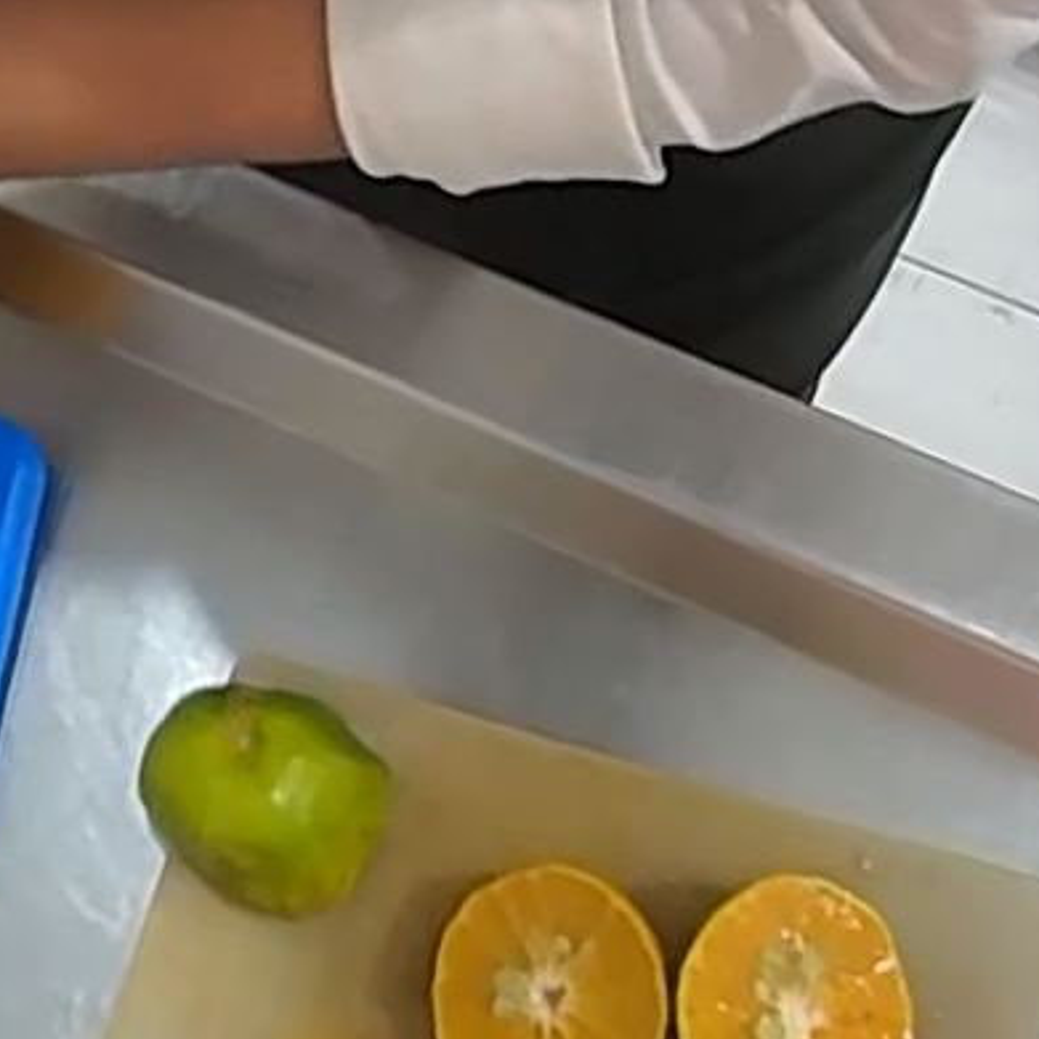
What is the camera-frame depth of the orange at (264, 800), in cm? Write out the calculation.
Edges: (138, 797), (393, 797)
True size across the line of sight: about 6.2 cm
Size in the image = 393 - 138 = 255 px
Focal length: about 1520 px
Depth = focal length * true size / size in the image = 1520 * 6.2 / 255 = 37.0 cm
